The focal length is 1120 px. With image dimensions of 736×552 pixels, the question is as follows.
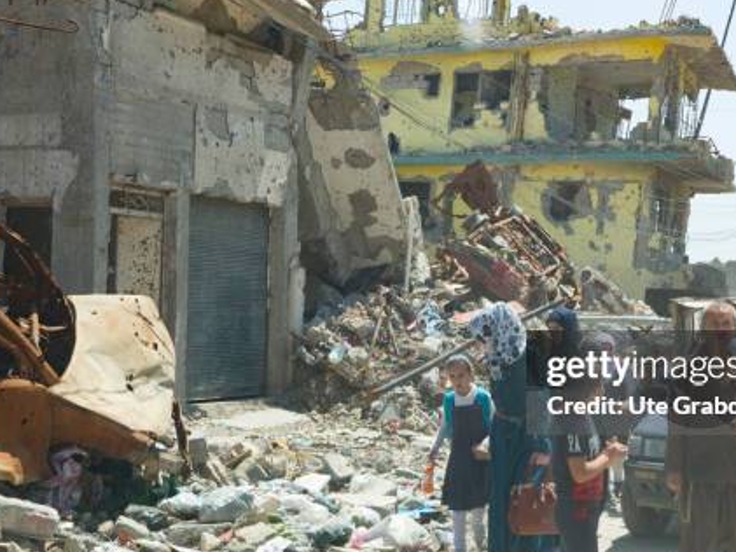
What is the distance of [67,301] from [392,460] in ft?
14.6

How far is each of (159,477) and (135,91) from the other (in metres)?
6.12

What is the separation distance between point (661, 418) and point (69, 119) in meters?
7.85

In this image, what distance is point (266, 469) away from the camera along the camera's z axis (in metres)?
10.5

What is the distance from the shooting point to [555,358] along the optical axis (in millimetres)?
6502

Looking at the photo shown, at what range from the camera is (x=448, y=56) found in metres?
38.8

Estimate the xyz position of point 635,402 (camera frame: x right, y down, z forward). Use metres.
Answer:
(2.00, 0.95, 8.30)

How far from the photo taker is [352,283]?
19.5 m

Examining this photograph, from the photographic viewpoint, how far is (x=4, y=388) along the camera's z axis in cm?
790

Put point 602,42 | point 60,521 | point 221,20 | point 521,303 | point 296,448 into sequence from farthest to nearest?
point 602,42 > point 521,303 > point 221,20 > point 296,448 > point 60,521

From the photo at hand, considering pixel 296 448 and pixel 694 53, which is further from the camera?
pixel 694 53

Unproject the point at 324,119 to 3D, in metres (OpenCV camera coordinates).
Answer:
(-0.74, -2.65, 18.98)

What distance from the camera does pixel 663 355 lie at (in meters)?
7.51

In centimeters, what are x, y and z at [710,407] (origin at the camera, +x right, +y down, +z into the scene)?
(182, 70, 587)

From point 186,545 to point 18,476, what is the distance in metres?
1.25

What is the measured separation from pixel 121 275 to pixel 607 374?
720 centimetres

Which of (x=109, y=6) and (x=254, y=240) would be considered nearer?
(x=109, y=6)

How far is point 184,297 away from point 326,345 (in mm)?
2862

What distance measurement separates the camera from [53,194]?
43.3ft

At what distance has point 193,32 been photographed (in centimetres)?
1457

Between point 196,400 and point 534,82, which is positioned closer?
point 196,400

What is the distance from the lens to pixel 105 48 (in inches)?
514

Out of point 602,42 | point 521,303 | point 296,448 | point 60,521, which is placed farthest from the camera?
point 602,42
